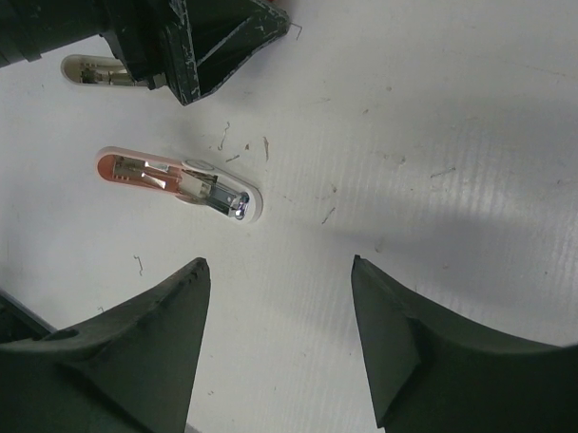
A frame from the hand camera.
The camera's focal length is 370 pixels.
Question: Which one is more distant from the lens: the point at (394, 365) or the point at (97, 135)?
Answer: the point at (97, 135)

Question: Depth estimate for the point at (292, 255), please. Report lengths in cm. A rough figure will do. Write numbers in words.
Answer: twenty-four centimetres

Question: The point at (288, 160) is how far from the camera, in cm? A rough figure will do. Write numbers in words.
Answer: twenty-four centimetres

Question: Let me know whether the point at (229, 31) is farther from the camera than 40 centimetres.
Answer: no

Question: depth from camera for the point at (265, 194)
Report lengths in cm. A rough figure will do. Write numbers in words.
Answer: twenty-five centimetres

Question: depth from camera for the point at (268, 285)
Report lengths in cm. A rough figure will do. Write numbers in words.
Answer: twenty-five centimetres

